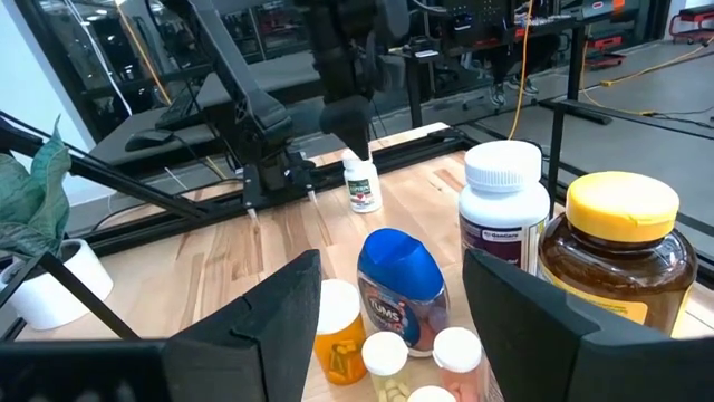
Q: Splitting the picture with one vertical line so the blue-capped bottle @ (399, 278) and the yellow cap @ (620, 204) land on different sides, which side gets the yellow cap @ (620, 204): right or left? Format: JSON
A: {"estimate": "right"}
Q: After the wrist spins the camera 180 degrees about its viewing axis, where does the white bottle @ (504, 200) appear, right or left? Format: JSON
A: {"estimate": "left"}
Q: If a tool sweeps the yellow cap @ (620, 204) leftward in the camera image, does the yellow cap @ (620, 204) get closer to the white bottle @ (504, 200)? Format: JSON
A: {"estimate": "yes"}
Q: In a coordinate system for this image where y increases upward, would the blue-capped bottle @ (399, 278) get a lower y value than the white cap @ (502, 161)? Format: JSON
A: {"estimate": "yes"}
